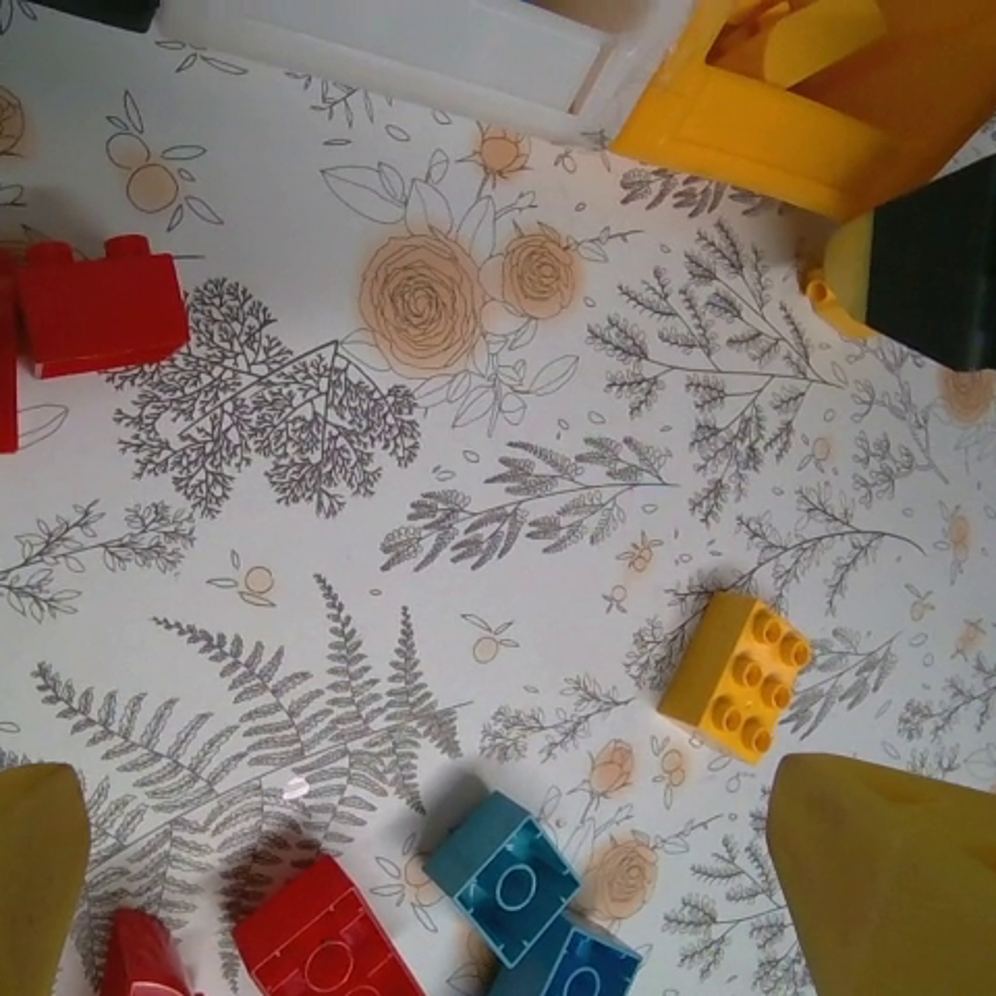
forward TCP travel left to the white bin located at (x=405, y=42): 14.6 cm
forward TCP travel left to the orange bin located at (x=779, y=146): 19.1 cm
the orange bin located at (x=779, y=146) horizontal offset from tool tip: right 10.7 cm
